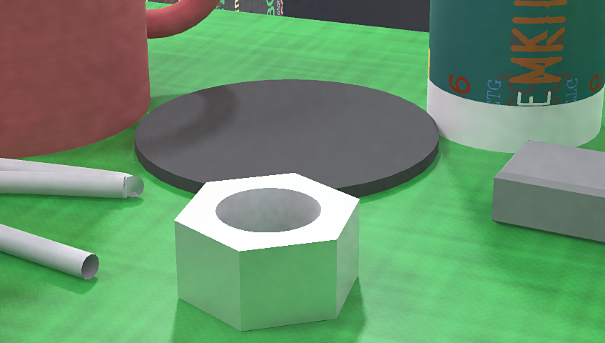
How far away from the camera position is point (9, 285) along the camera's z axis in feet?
1.010

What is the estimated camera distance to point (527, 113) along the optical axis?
37.7 cm

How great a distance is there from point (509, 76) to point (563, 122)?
23mm

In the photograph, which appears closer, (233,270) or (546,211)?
(233,270)

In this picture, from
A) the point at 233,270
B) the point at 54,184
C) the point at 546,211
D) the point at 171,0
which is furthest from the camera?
the point at 171,0

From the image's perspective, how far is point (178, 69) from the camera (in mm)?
455

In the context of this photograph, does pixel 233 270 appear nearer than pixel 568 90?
Yes

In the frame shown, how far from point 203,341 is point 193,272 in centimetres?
1.8

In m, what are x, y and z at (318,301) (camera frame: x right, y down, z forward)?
(0.004, 0.029, 0.289)

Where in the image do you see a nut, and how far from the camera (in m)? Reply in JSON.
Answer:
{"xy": [267, 263], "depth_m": 0.282}

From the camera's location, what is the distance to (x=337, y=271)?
288 mm

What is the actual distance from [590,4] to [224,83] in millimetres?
132

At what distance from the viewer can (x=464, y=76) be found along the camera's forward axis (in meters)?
0.380

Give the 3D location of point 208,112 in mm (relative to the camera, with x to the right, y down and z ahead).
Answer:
(-30, -19, 404)

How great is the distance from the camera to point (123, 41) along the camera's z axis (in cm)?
39.2

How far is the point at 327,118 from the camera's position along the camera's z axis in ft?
1.308

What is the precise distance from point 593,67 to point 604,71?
1.0 centimetres

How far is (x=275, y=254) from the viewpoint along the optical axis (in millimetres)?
281
